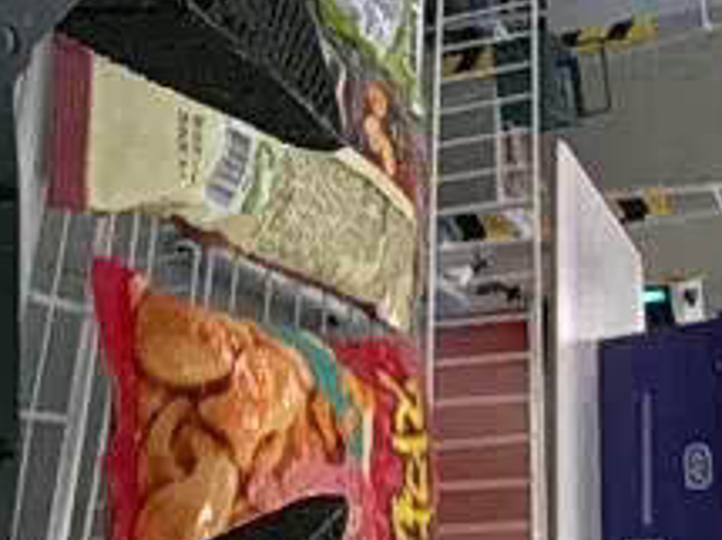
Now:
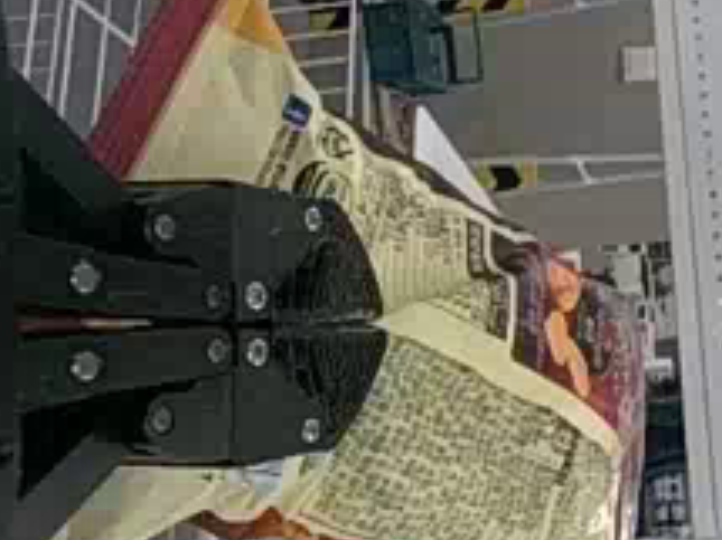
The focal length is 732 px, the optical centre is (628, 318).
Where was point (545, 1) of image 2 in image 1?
[668, 27]
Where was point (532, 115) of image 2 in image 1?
[659, 143]
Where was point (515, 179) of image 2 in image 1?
[643, 209]
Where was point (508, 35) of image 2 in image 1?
[633, 63]
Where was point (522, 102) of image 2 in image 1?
[649, 130]
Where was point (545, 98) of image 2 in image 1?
[673, 125]
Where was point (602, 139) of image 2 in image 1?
out of view
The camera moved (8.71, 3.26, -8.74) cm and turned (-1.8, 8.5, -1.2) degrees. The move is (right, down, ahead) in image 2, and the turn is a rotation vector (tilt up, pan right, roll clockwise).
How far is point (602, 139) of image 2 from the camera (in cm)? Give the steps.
Same point in image 1: out of view, so can't triangulate
Estimated depth ≈ 239.8 cm
